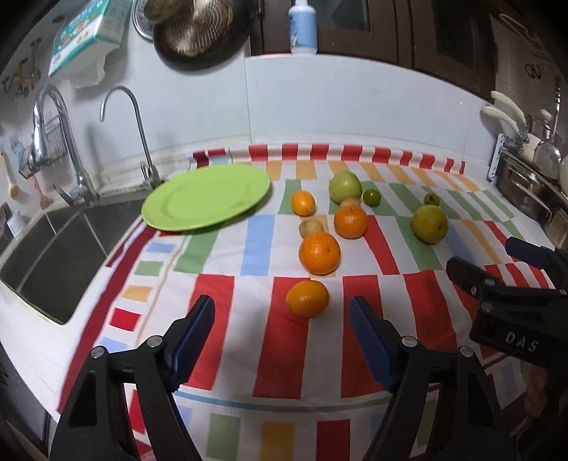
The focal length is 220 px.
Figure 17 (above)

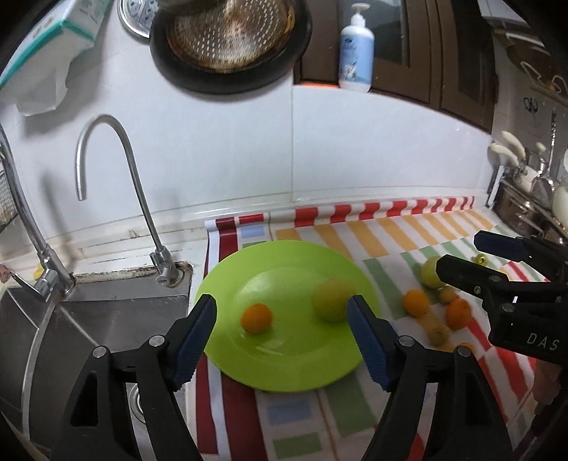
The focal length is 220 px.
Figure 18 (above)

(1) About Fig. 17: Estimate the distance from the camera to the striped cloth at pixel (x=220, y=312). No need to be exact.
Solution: It's roughly 185 millimetres from the lens.
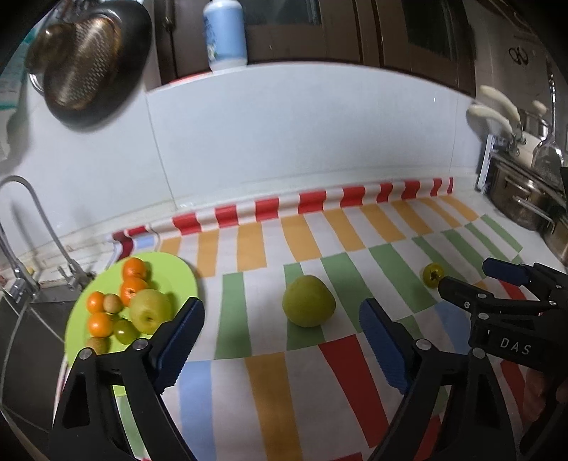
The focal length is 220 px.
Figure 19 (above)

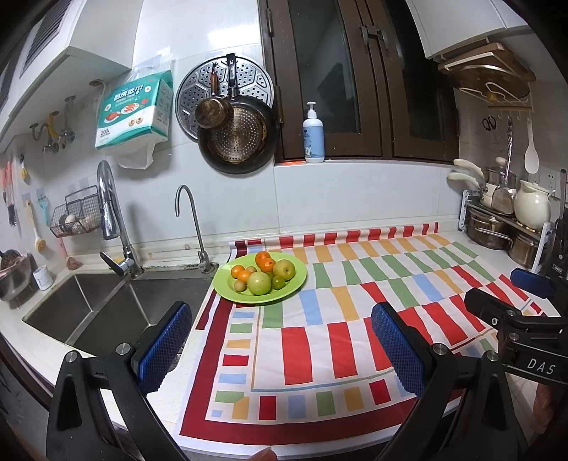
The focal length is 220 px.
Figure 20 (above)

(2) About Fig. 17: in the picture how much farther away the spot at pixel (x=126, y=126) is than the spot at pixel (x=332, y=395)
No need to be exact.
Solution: Around 293 millimetres deeper.
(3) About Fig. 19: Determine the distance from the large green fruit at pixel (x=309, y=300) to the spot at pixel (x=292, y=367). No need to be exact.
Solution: approx 63 millimetres
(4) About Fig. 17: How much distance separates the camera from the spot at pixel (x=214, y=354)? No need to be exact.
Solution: The spot at pixel (x=214, y=354) sits about 154 millimetres away.
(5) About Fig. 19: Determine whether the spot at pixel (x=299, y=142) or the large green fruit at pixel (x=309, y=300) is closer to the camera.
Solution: Closer: the large green fruit at pixel (x=309, y=300)
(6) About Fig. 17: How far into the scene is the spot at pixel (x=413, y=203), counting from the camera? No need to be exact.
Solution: It's roughly 317 millimetres from the lens.
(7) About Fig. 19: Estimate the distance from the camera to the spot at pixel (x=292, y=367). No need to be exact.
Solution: Maybe 171 millimetres.
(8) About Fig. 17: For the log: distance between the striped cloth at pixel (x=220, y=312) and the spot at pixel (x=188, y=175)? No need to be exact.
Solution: Best guess: 322 millimetres.
